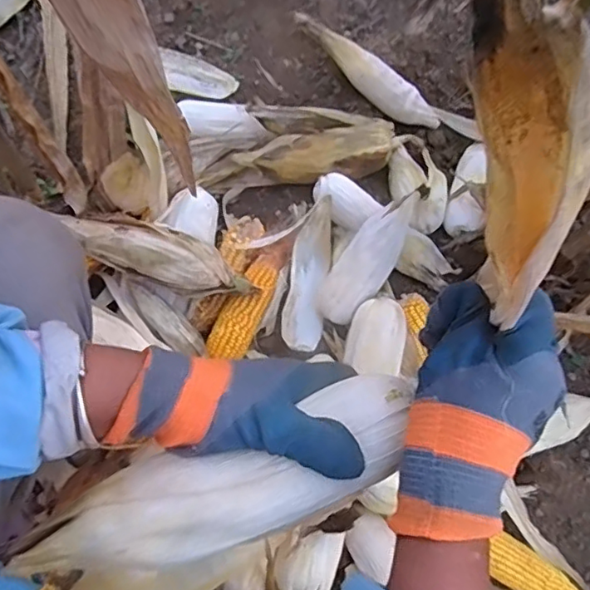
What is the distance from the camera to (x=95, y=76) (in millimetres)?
755

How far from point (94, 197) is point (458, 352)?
2.164 feet

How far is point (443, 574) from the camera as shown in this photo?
0.26 metres

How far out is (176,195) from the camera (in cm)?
78.3

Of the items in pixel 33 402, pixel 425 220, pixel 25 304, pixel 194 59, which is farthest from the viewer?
pixel 194 59

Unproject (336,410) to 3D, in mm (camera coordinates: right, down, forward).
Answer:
(24, 67, 328)

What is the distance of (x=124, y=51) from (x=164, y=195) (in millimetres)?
376

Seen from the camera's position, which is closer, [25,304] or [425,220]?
[25,304]

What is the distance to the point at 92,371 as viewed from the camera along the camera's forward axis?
0.31 m

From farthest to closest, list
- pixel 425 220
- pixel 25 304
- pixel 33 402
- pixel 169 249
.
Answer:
pixel 425 220 > pixel 169 249 > pixel 25 304 > pixel 33 402

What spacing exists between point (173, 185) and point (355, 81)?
0.30m

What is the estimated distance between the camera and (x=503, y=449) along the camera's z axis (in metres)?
0.27

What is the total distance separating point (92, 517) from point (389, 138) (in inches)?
25.09

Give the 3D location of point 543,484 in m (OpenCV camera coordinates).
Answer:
(0.315, 0.241, 0.718)

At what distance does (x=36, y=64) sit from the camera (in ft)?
2.85

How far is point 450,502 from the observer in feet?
0.87

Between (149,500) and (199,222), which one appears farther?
(199,222)

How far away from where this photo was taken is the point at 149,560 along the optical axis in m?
0.32

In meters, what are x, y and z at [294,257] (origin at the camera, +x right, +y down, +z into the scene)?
(-0.001, -0.051, 0.758)

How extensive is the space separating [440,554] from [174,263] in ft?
1.67

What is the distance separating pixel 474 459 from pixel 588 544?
22.35 inches

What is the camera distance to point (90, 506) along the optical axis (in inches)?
12.82

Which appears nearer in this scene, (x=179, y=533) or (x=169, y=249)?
(x=179, y=533)
